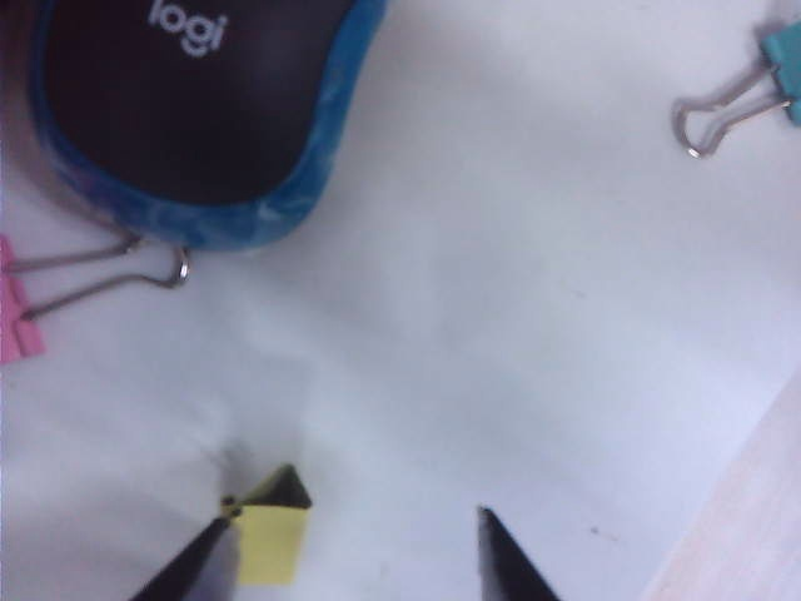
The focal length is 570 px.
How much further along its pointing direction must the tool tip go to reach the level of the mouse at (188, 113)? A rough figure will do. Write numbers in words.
three centimetres

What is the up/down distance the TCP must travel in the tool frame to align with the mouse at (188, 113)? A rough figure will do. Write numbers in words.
six centimetres up

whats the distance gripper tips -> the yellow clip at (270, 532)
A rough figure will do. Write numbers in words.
two centimetres

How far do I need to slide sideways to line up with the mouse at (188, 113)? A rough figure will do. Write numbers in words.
three centimetres to the left

